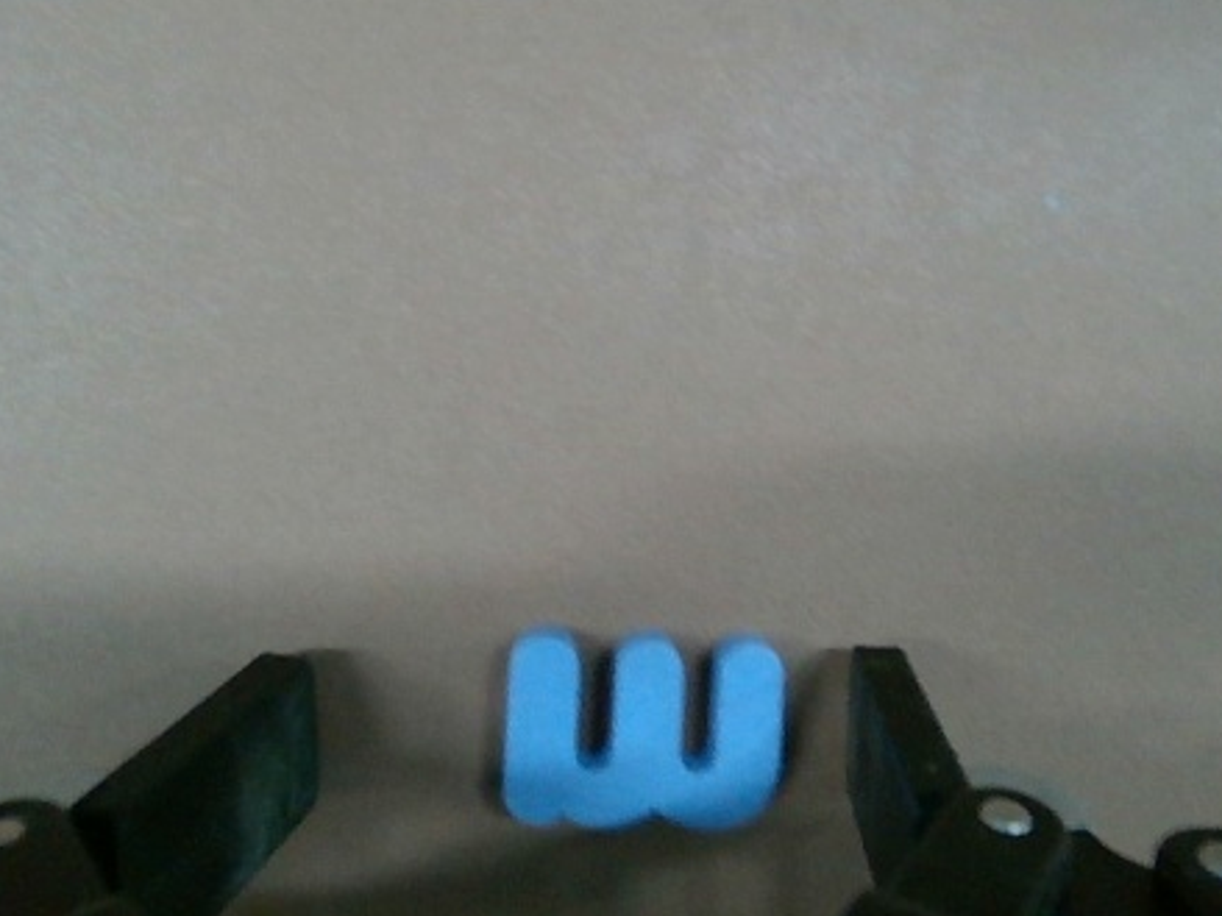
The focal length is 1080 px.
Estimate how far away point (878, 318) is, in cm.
15.7
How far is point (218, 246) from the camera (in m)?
0.148
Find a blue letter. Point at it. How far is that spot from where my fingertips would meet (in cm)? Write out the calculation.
Where the fingertips would meet: at (581, 712), depth ≈ 16.4 cm
Blue letter: at (644, 778), depth ≈ 13.8 cm
Forward = object depth - fingertip depth = 13.8 - 16.4 = -2.6 cm
Right of the fingertips ≈ 1.0 cm
Down from the fingertips ≈ -0.2 cm
Total distance = √(forward² + right² + down²) = √((-2.6)² + 1.0² + (-0.2)²) = 2.8 cm
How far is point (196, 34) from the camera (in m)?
0.150
